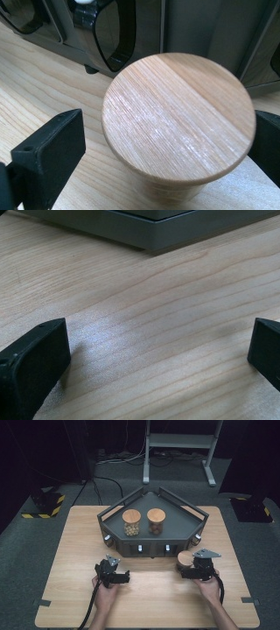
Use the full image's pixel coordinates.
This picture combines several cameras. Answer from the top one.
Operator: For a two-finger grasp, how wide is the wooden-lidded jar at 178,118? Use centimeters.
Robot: Approximately 6.2 cm.
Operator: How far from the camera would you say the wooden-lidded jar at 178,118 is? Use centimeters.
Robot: Approximately 7.7 cm.
